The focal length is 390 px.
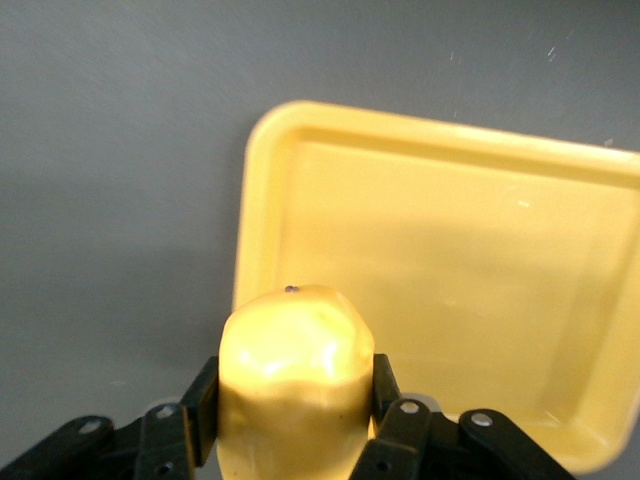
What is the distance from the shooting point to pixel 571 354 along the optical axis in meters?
0.324

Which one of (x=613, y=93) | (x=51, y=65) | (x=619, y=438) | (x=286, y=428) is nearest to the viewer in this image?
(x=286, y=428)

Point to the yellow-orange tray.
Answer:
(460, 260)

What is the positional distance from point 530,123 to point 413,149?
0.088 metres

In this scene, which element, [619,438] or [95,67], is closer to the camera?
[95,67]

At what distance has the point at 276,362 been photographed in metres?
0.119

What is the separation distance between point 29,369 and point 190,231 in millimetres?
172

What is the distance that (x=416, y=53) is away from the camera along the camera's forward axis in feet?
0.858

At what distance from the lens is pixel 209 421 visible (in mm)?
132

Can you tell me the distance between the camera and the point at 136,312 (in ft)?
0.965

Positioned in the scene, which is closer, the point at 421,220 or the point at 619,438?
the point at 421,220

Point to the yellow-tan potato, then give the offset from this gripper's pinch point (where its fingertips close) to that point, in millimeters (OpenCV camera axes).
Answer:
[295,350], offset (2, -29, -44)

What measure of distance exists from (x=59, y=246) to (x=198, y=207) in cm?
10.6

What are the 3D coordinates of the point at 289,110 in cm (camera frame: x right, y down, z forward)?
(-2.1, -8.4, 24.3)

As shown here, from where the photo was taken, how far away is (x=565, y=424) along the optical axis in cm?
33.4

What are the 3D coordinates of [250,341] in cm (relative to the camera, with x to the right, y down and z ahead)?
(-2.3, 3.1, 12.4)

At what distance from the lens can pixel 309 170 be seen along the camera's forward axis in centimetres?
27.3

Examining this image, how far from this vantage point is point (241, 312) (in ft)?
0.443

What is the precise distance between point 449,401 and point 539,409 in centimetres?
8.2
